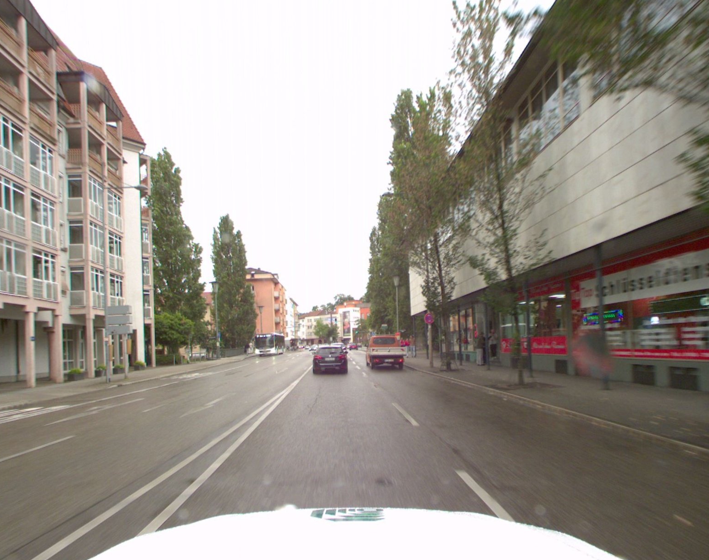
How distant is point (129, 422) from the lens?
960 centimetres

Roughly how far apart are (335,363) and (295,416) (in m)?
12.0

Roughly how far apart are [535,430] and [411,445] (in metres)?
2.37

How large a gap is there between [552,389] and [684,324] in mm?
3793

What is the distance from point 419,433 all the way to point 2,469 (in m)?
6.32

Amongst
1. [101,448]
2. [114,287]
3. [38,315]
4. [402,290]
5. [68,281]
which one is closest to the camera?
[101,448]

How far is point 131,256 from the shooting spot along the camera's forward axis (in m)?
35.7

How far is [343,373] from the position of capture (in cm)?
2159

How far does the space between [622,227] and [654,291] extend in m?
2.59

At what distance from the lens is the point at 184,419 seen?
9447mm

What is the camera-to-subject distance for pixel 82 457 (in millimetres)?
6225

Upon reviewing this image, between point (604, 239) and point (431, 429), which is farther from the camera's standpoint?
point (604, 239)

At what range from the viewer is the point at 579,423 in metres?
7.88

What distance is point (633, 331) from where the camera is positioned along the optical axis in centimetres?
1369

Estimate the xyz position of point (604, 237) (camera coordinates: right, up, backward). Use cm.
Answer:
(618, 98, -1150)

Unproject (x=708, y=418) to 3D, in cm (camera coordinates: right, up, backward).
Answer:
(583, -228, -729)

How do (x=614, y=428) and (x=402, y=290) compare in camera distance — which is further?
(x=402, y=290)

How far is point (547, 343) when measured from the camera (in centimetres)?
1788

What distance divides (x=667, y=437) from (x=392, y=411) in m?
5.04

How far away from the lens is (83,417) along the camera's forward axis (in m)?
10.9

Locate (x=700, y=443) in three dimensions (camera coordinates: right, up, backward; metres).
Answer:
(4.60, -2.16, -5.86)

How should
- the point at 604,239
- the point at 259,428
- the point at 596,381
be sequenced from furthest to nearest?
the point at 596,381 > the point at 604,239 > the point at 259,428

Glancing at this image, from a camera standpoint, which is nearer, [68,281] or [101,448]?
[101,448]
